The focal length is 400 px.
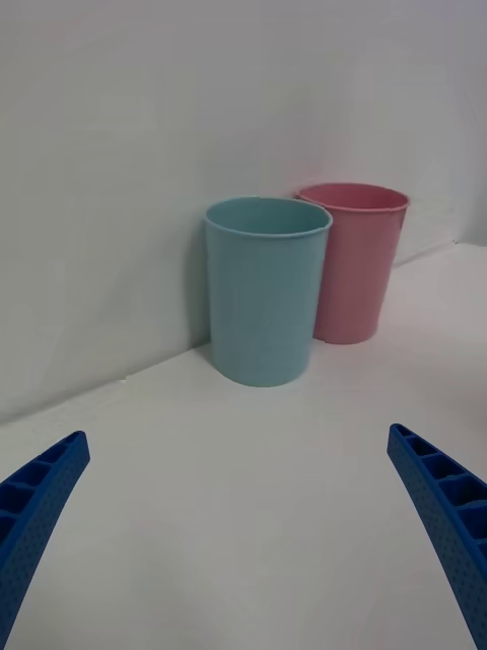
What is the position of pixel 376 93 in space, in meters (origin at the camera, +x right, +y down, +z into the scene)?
(0.217, -0.375, 0.637)

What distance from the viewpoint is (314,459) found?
17.95 inches

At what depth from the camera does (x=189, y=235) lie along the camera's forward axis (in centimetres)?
54.4

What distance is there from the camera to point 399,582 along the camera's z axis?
0.340m

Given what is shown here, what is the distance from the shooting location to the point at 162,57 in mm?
429

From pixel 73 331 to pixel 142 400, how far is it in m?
0.127

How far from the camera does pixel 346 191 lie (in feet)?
2.149

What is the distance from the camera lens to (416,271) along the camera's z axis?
0.892 meters

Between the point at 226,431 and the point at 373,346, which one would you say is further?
the point at 373,346

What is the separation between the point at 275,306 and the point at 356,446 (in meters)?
0.193

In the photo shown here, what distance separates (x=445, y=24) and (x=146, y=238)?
0.623 metres

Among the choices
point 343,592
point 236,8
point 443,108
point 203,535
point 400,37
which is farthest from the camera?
point 443,108

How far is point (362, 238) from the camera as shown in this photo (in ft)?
1.794

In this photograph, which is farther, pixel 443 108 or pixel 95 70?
pixel 443 108

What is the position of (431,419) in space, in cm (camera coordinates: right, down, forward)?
(24.2, 11.8, 50.6)

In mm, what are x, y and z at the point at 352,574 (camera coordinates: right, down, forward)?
(97, 216, 346)

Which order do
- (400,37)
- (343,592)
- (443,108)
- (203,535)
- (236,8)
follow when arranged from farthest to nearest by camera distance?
(443,108), (400,37), (236,8), (203,535), (343,592)

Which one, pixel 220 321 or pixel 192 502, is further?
pixel 220 321

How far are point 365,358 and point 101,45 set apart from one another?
1.703 ft

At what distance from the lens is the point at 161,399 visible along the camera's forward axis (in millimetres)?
539

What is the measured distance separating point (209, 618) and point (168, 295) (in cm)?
38.1

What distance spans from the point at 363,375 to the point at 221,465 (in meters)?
0.259

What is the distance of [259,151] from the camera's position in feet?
1.814
